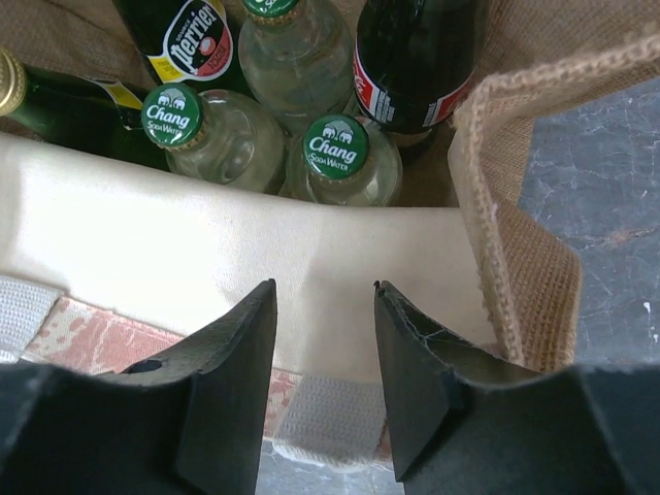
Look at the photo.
Q1. Which side of the Coca-Cola bottle seen at (413,62) is the inner side, facing the Perrier bottle seen at (191,36), in the image, right or left?
a) left b) right
A1. a

Q2. From the camera's view, which side of the Coca-Cola bottle seen at (413,62) should you push, right or left, to slide it away from the Perrier bottle seen at (191,36)?
a) right b) left
A2. b

